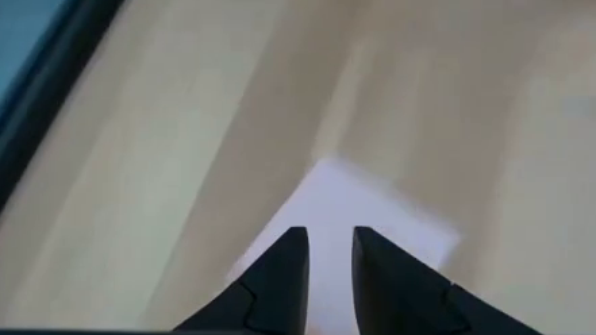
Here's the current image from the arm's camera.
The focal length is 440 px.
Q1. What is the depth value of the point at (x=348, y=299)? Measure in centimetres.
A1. 21.5 cm

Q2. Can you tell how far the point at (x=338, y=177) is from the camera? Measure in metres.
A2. 0.250 m

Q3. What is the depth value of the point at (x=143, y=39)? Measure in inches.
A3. 11.8 in

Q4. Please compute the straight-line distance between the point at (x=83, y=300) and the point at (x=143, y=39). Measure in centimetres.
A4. 17.3 cm

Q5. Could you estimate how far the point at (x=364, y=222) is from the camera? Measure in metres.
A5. 0.234 m

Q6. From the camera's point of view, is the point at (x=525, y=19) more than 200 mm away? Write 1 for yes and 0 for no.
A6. 1

